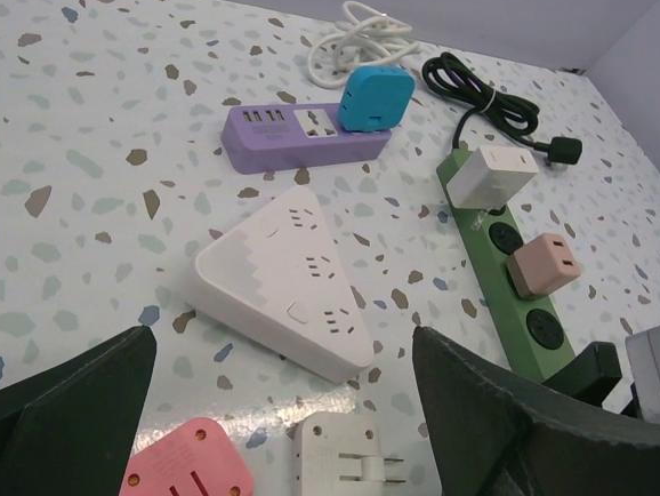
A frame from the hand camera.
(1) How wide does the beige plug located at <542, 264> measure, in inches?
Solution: 2.0 in
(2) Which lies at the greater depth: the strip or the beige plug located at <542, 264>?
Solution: The beige plug
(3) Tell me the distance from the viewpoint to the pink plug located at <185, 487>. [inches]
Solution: 9.1 in
